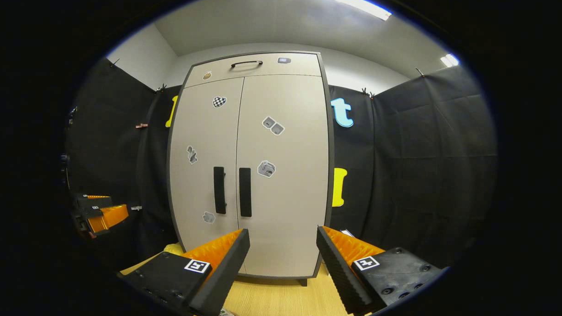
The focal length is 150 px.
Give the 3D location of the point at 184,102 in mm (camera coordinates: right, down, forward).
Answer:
(-330, -221, 398)

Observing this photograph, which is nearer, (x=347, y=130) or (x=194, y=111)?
(x=194, y=111)

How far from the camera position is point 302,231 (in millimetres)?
357

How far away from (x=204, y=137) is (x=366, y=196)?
123.3 cm

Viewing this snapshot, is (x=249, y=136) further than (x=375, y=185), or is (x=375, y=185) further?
(x=375, y=185)

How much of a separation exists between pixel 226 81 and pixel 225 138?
226 millimetres

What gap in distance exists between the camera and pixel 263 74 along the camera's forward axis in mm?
402

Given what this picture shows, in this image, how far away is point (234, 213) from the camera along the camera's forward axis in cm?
35.8

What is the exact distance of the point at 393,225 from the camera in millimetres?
746

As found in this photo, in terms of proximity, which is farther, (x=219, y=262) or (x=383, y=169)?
(x=383, y=169)

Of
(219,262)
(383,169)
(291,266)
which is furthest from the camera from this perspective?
(383,169)

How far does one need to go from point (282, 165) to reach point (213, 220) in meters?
0.270

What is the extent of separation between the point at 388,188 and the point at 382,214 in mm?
238

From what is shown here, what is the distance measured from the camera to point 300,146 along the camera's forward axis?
37.9 centimetres

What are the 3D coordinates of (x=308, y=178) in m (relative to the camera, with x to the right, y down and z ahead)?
(0.070, 0.059, 0.371)

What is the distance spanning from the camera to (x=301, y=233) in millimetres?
356

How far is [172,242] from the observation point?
78.9 centimetres

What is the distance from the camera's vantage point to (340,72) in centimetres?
132.1

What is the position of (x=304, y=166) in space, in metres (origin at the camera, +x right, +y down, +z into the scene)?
(0.060, 0.025, 0.374)

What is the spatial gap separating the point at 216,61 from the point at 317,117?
46.4cm

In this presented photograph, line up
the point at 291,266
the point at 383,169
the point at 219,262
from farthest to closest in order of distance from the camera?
the point at 383,169
the point at 291,266
the point at 219,262

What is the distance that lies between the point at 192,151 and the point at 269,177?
0.242 meters

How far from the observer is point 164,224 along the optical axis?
80.0 cm
